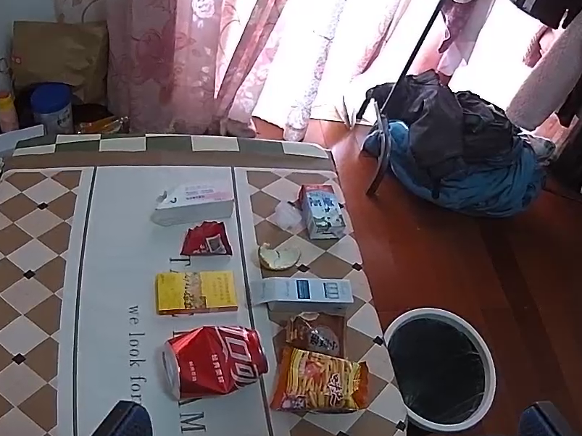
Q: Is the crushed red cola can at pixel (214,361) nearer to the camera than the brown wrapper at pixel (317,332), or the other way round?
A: the crushed red cola can
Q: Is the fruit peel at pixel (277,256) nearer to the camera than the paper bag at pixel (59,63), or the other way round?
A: the fruit peel
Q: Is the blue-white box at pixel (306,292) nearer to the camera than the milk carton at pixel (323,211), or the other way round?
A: the blue-white box
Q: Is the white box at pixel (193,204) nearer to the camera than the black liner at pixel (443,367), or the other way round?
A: the white box
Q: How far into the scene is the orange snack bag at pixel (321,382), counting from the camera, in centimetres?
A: 52 cm
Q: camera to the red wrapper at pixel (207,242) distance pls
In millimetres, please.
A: 570 mm
